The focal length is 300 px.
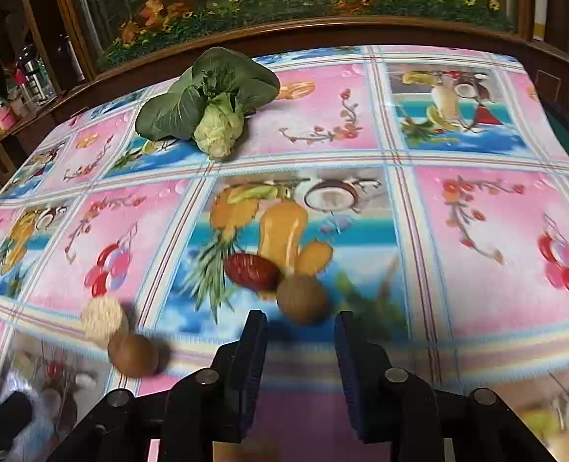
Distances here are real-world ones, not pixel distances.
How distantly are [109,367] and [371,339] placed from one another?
0.443 ft

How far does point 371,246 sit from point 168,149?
0.722 ft

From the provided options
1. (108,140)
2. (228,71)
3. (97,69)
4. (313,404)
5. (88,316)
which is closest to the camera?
(313,404)

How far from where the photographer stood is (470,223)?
0.15 metres

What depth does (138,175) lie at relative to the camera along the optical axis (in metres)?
0.25

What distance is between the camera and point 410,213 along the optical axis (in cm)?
16.8

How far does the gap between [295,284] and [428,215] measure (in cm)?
9.4

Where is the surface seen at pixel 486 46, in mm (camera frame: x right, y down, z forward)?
(704, -671, 737)

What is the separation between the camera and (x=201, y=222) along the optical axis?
0.630ft

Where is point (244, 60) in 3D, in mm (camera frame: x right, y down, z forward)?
(-35, -144, 224)

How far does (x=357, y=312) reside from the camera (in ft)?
0.44

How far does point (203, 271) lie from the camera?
0.16m

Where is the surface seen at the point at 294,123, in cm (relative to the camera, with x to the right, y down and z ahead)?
(0.8, -9.7, 26.0)

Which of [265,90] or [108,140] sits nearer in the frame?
[265,90]

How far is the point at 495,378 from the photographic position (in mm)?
95

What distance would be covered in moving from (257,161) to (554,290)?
0.726ft

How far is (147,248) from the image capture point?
18.5 centimetres

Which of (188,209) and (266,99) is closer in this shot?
(188,209)

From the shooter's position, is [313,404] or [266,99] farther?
[266,99]

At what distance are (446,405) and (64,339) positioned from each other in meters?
0.20

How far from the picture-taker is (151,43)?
0.96 meters

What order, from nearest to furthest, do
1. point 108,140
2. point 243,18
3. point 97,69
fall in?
point 108,140 → point 243,18 → point 97,69

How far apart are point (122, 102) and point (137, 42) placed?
92.3cm
